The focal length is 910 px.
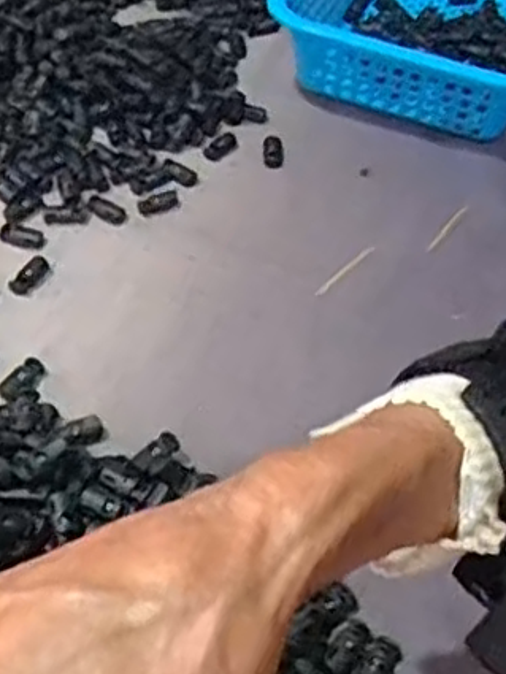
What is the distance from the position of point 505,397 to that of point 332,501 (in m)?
0.072

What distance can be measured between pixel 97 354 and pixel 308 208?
18.8 cm

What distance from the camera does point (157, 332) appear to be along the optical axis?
56.0cm

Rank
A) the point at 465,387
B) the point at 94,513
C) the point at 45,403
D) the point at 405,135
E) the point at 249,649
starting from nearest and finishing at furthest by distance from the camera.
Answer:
the point at 249,649
the point at 465,387
the point at 94,513
the point at 45,403
the point at 405,135

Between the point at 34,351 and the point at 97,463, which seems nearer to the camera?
the point at 97,463

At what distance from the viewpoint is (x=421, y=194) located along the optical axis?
2.116 ft

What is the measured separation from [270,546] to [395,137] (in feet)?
1.755

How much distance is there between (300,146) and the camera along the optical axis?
68.1 centimetres

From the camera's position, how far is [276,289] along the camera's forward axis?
1.911 feet

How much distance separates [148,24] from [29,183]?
0.716 ft

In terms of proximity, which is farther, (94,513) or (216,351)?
(216,351)

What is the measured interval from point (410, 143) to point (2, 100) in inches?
12.17

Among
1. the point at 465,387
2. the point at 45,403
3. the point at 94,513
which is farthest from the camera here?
the point at 45,403

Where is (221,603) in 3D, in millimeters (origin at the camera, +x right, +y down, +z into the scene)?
(-6, 55, 195)

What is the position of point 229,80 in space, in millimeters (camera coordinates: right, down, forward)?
(-19, -206, 719)

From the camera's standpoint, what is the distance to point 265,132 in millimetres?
680

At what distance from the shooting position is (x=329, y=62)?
2.224 feet

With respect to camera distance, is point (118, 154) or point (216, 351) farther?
point (118, 154)

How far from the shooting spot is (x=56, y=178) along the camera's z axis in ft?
2.065

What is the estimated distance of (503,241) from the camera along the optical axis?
25.07 inches

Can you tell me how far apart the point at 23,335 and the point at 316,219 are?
0.697 feet

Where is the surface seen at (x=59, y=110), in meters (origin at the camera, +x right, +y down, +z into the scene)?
(-0.143, -0.168, 0.671)

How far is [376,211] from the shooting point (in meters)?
0.634
